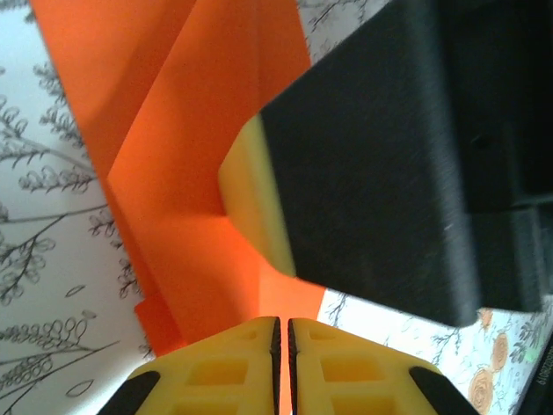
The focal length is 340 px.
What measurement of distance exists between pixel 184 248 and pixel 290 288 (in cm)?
4.9

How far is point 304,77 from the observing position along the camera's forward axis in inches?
2.45

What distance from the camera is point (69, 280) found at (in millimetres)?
94

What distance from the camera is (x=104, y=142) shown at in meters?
0.100

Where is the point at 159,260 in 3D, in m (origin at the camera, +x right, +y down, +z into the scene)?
(-0.037, 0.017, 0.107)

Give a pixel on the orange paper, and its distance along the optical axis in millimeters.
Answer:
[196,171], 114 millimeters

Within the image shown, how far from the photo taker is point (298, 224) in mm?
71

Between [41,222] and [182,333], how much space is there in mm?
53

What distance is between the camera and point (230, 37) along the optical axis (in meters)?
0.123

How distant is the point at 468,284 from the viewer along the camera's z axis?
0.059m

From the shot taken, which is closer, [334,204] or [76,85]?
[334,204]

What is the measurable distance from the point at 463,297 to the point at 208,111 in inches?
3.75

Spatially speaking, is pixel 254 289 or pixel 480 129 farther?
pixel 254 289

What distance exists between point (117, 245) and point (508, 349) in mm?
301

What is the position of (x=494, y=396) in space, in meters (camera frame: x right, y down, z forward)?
(0.161, 0.140, 0.250)

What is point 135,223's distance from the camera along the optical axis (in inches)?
4.08

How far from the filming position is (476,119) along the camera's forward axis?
0.180 ft

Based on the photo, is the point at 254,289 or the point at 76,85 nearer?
the point at 76,85
